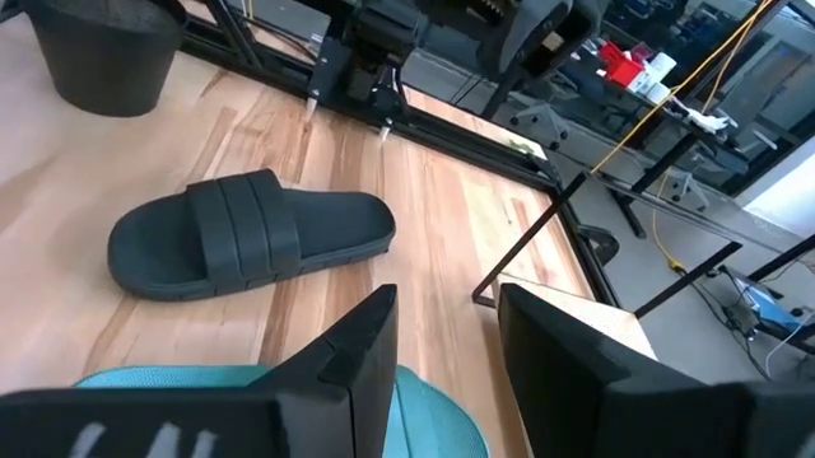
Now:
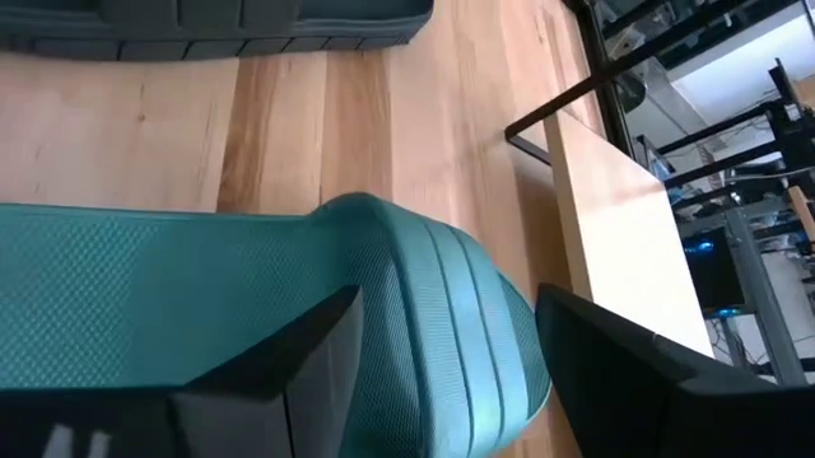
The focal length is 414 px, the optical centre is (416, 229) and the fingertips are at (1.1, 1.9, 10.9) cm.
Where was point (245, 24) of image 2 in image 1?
[273, 268]
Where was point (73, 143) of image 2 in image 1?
[190, 339]
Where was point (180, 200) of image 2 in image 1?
[237, 361]
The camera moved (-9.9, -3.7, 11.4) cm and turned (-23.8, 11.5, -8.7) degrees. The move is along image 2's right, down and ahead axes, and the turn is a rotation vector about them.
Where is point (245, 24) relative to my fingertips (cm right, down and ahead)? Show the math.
In image 1: (273, 268)
Lens distortion: small
Corrected for the turn = (273, 268) rotated by (23.8, -11.5, 8.7) degrees = (167, 52)
Parallax in x = 167 − 245 = -78 px
Pixels from centre = 167 − 416 = -249 px
Depth = (focal length × move right − pixels from centre × move ahead) / parallax = (414 × (-9.9) − (-249) × 11.4) / (-78) = (-4098.6 − (-2838.6)) / (-78) = -1260 / (-78) = 16.2 cm
Right of the camera = (x − centre x) × depth / focal length = (245 − 416) × 16.2 / 414 = -6.7 cm
Down from the camera = (y − centre y) × depth / focal length = (24 − 229) × 16.2 / 414 = -8.0 cm
From the fingertips = (right, down, depth) − fingertips = (-6.7, -8.0, 16.2) − (1.1, 1.9, 10.9) = (-7.8, -9.9, 5.3) cm
Between the fingers? no
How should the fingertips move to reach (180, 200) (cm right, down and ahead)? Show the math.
In image 1: (237, 361)
Lens distortion: small
Corrected for the turn = (237, 361) rotated by (23.8, -11.5, 8.7) degrees = (128, 152)
Parallax in x = 128 − 180 = -52 px
Pixels from centre = 128 − 416 = -288 px
Depth = (focal length × move right − pixels from centre × move ahead) / parallax = (414 × (-9.9) − (-288) × 11.4) / (-52) = (-4098.6 − (-3283.2)) / (-52) = -815.4 / (-52) = 15.7 cm
Right of the camera = (x − centre x) × depth / focal length = (180 − 416) × 15.7 / 414 = -8.9 cm
Down from the camera = (y − centre y) × depth / focal length = (200 − 229) × 15.7 / 414 = -1.1 cm
From the fingertips = (right, down, depth) − fingertips = (-8.9, -1.1, 15.7) − (1.1, 1.9, 10.9) = (-10.0, -3.0, 4.8) cm
Between the fingers? no
